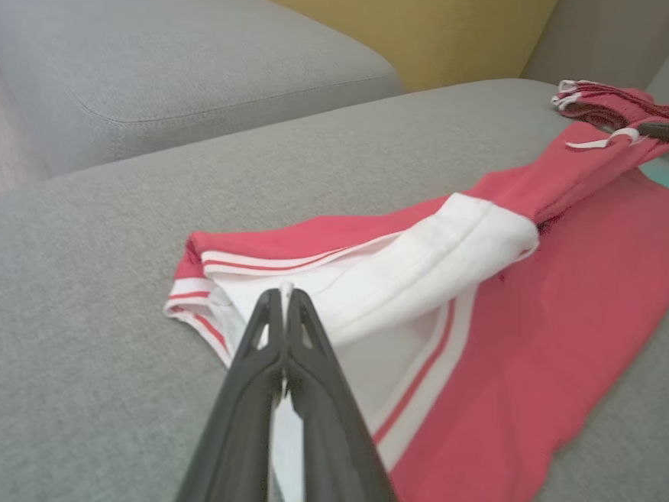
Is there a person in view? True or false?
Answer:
False.
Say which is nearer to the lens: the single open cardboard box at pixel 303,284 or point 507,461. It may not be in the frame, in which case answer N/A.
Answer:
N/A
